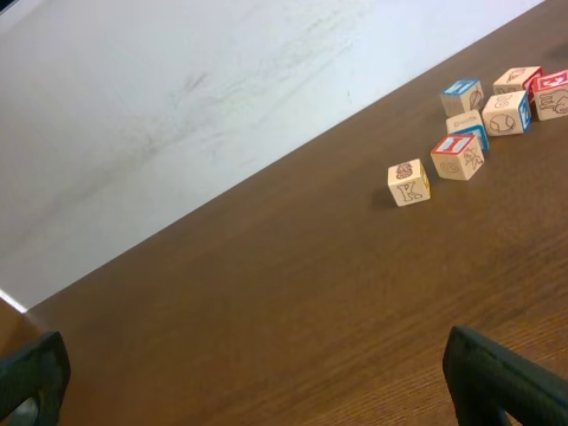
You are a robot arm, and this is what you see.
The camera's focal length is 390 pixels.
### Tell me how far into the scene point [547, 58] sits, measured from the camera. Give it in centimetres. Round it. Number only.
45

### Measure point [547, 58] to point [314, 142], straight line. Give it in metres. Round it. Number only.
0.30

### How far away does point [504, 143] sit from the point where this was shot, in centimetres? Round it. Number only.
38

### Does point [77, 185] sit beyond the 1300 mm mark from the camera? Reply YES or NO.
NO.

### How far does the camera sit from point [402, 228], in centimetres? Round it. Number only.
36

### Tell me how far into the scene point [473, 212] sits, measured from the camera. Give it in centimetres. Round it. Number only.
33

